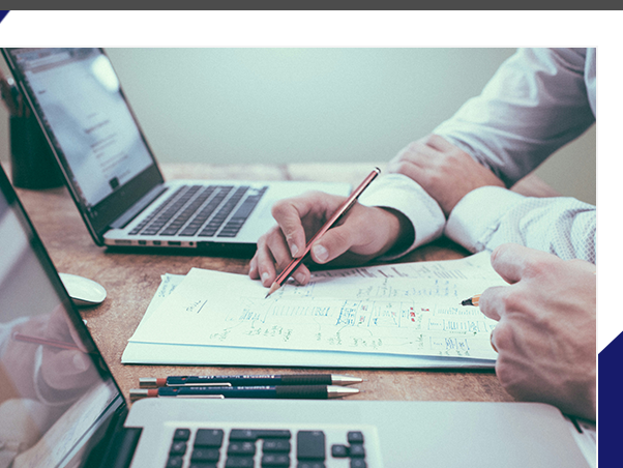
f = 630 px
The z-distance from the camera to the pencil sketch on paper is 459 mm.
